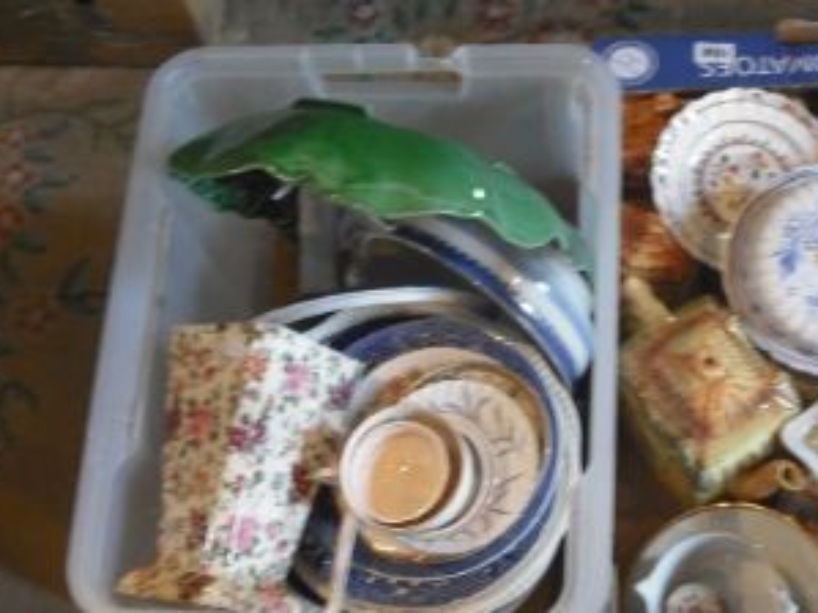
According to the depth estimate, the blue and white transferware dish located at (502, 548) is 1.62 meters from the camera.
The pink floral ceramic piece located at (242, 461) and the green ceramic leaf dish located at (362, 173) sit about 0.25 meters from each other.
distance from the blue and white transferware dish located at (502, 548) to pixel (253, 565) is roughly 0.20 meters
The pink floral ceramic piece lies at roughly 1.60 meters from the camera.
